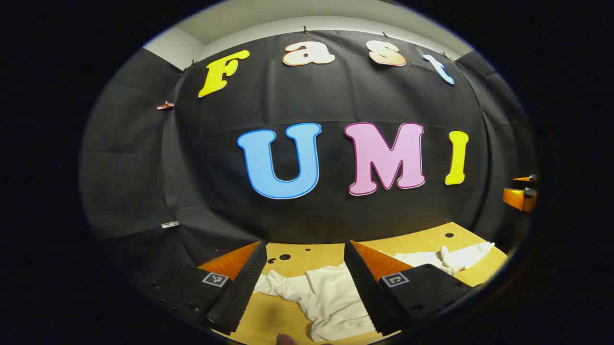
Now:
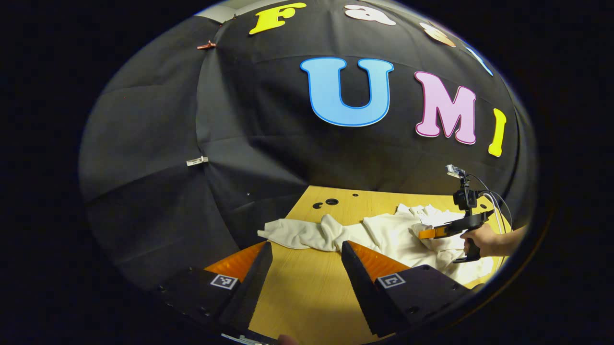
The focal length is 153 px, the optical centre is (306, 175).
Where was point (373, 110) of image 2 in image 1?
[304, 181]
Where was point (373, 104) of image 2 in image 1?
[303, 175]
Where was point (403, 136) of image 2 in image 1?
[338, 199]
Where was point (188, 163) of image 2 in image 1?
[163, 225]
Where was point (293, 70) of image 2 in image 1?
[233, 147]
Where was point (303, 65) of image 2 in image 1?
[239, 141]
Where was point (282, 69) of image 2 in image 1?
[224, 144]
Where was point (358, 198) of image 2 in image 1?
[310, 252]
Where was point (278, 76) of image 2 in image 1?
[223, 152]
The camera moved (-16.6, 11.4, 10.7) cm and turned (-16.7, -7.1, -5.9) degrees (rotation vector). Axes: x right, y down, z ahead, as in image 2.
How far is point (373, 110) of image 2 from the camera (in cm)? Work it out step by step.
In image 1: (304, 181)
Lens distortion: too large to triangulate
Estimated depth ≈ 46.5 cm
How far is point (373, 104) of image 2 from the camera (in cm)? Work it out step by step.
In image 1: (303, 175)
Lens distortion: too large to triangulate
Estimated depth ≈ 45.4 cm
